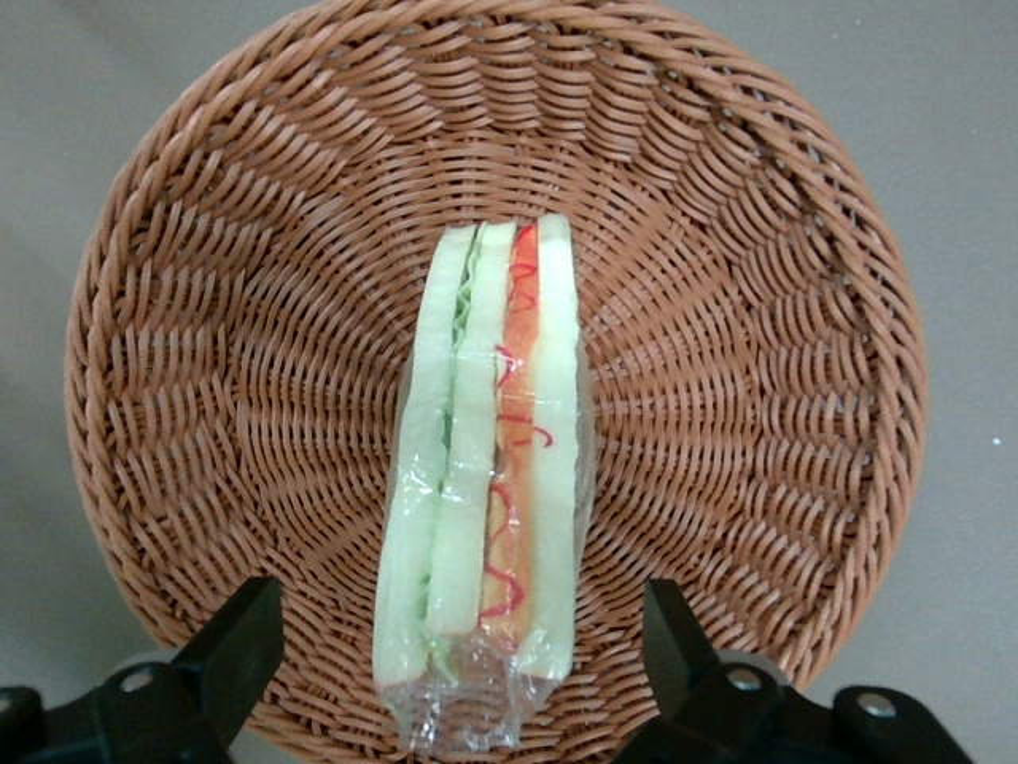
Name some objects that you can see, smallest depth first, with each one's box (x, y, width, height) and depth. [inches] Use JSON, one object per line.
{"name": "wrapped sandwich", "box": [374, 215, 219, 538], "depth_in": 6.4}
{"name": "brown wicker basket", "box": [65, 0, 861, 762], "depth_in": 9.8}

